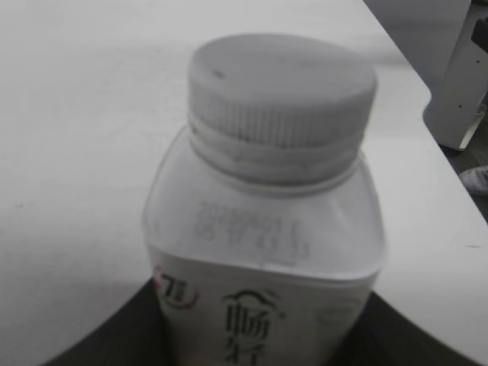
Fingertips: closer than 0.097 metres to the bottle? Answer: yes
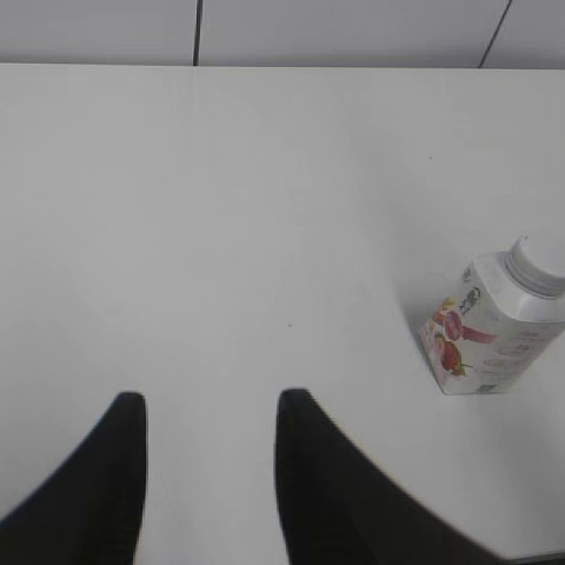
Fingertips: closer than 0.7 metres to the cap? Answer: yes
